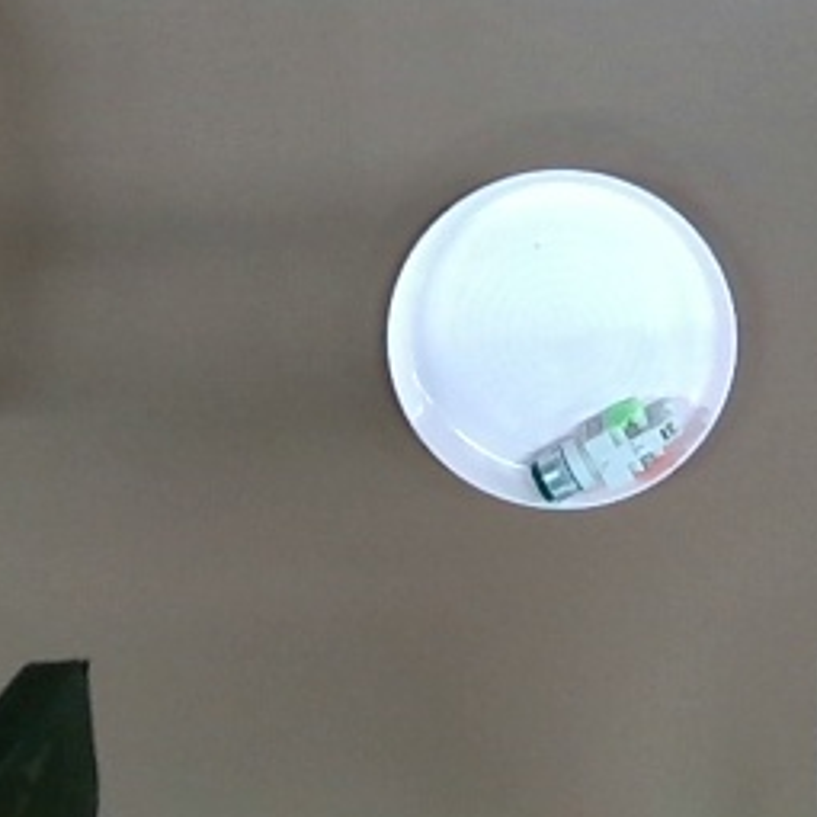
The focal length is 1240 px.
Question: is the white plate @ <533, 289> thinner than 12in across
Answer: Yes

